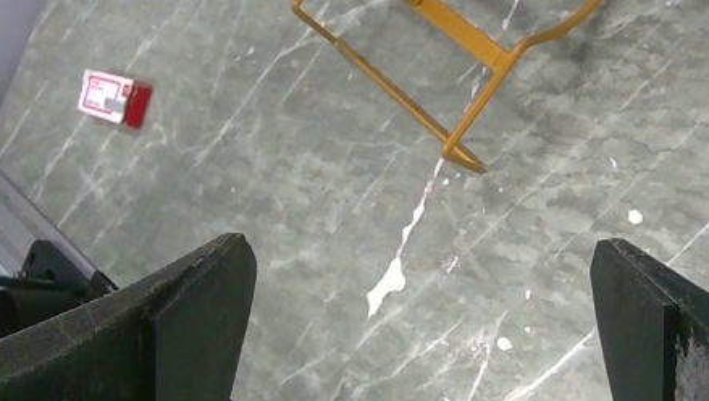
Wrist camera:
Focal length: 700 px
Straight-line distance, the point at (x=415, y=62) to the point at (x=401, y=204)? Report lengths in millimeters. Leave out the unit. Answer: 88
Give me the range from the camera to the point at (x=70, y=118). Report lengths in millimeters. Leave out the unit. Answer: 652
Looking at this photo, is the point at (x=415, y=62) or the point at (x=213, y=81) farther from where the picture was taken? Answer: point at (x=213, y=81)
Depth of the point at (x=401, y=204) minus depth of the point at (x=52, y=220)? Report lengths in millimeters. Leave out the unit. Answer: -227
